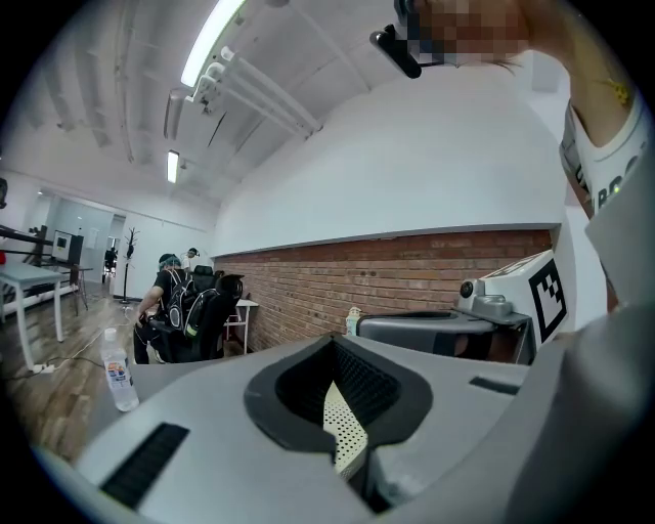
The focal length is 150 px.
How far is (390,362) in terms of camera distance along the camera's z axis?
0.064m

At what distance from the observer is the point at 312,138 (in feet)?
5.058

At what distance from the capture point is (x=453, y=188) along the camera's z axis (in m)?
0.648

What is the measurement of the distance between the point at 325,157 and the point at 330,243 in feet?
2.805

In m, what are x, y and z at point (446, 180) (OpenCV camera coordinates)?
(0.642, -0.435, 0.674)

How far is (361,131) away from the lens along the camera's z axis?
3.614 ft

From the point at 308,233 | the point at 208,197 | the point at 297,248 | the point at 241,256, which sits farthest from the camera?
the point at 208,197

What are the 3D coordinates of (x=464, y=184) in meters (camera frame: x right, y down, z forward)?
(0.708, -0.396, 0.614)

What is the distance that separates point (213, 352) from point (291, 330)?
721 mm

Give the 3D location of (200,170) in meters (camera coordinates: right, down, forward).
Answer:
(-2.895, -2.009, 2.577)

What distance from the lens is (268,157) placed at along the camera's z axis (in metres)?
2.264

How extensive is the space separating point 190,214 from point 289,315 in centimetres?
432.4

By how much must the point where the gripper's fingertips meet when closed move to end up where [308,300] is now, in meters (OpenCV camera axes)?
(-0.189, 0.299, 1.204)

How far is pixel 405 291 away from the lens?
2.802 feet

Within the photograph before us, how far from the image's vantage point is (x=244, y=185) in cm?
276.9

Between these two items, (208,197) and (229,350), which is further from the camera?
(208,197)

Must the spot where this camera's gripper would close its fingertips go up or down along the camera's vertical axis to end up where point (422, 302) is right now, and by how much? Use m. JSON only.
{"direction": "down", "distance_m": 0.188}

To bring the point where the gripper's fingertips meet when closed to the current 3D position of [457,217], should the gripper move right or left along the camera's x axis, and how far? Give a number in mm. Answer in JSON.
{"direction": "right", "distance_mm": 631}

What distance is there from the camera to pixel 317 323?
1.209 m

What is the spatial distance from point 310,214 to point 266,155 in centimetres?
201.0

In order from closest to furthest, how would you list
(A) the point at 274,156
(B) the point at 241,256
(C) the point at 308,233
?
(C) the point at 308,233 → (A) the point at 274,156 → (B) the point at 241,256

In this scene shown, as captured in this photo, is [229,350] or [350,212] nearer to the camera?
[350,212]

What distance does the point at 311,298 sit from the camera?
129.6 centimetres

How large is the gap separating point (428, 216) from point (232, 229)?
304.7cm

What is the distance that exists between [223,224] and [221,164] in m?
1.371

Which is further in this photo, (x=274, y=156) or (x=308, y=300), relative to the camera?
(x=274, y=156)

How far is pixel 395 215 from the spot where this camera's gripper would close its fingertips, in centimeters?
87.5
